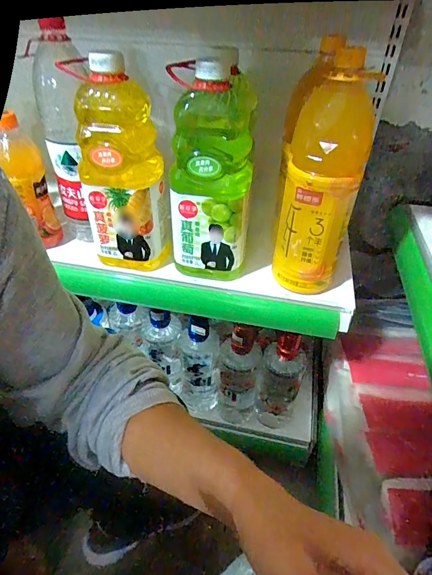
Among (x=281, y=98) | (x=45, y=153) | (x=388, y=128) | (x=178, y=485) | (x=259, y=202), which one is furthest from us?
(x=388, y=128)

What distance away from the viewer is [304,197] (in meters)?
0.45

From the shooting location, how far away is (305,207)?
45.5 cm

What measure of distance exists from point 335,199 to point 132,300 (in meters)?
0.33

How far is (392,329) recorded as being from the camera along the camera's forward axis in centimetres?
70.7

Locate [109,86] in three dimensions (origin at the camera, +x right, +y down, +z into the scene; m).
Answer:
(-0.124, -0.233, 0.423)

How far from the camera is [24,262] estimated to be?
25.7cm

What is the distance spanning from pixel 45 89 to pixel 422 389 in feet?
2.40

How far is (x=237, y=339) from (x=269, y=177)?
10.21 inches

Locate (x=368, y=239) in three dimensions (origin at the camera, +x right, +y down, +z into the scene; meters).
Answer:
(0.289, -0.092, 0.695)

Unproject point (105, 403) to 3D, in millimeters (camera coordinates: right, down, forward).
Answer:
(-95, 100, 314)

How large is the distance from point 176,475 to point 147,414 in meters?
0.05

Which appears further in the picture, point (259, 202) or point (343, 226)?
point (259, 202)

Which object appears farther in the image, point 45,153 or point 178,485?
point 45,153

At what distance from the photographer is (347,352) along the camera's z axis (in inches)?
26.42

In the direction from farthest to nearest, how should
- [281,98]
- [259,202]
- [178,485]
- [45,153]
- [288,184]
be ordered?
1. [259,202]
2. [45,153]
3. [288,184]
4. [281,98]
5. [178,485]

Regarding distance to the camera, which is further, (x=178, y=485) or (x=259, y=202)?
(x=259, y=202)

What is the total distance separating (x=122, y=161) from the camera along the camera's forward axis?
18.22 inches

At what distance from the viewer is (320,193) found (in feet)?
1.43

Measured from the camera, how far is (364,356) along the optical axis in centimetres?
66.3

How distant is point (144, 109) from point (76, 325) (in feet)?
0.91

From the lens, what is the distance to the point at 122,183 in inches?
18.66

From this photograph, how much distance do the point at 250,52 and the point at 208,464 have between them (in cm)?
43.3
